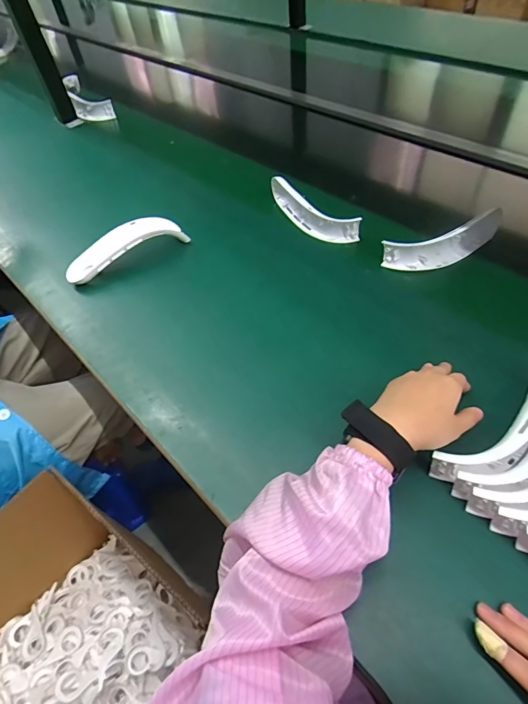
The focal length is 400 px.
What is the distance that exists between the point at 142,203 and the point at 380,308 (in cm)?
52.6

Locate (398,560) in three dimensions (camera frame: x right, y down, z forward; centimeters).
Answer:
(12.1, 18.9, 36.1)

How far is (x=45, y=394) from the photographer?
743 mm

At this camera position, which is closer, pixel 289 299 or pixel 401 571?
pixel 401 571

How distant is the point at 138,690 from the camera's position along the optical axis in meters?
0.692

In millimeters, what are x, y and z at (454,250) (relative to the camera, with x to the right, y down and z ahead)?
(298, -158, 624)

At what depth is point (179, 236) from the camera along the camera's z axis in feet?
2.229

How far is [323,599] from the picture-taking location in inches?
11.88

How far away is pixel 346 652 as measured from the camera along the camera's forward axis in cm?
29.9

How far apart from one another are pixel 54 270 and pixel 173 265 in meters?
0.204

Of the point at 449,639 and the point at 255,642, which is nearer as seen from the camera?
the point at 255,642

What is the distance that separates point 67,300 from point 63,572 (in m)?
0.585

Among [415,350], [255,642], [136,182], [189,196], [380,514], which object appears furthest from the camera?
[136,182]

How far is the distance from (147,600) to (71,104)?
3.949 feet

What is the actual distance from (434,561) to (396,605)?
0.168 feet

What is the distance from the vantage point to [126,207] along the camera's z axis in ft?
2.616

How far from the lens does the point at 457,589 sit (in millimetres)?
344

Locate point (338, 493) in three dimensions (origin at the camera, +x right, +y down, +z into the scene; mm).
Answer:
(57, 109, 307)

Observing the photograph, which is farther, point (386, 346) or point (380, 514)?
point (386, 346)

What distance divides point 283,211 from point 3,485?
706 millimetres

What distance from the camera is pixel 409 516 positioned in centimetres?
38.2

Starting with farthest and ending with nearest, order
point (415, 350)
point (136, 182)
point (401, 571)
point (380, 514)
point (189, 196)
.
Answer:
point (136, 182) → point (189, 196) → point (415, 350) → point (401, 571) → point (380, 514)

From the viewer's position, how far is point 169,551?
1.082 meters
